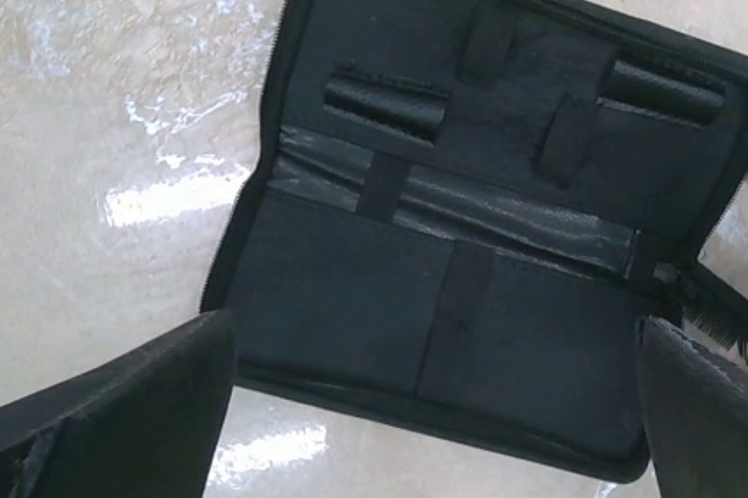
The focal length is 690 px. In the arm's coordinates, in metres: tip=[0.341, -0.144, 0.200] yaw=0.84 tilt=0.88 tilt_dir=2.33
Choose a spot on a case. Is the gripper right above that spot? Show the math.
Case: at (501, 162)
Spot straight below the gripper: (411, 276)
Error right in the picture: about 0.042 m
Error up in the picture: about 0.055 m
Picture right, in the arm's axes = (cos(yaw), sin(yaw)) = (cos(0.84), sin(0.84)) = (0.667, 0.745)
Picture up, in the arm's axes = (-sin(yaw), cos(yaw)) = (-0.745, 0.667)
Move = error right * picture right + error up * picture up = 0.042 * (0.667, 0.745) + 0.055 * (-0.745, 0.667) = (-0.013, 0.068) m
New position = tip + move = (0.341, -0.144) + (-0.013, 0.068) = (0.328, -0.076) m
Distance to move = sqrt((-0.013)^2 + 0.068^2) = 0.069 m
Lined up (within 0.02 m)? 0.069 >= 0.02, so no
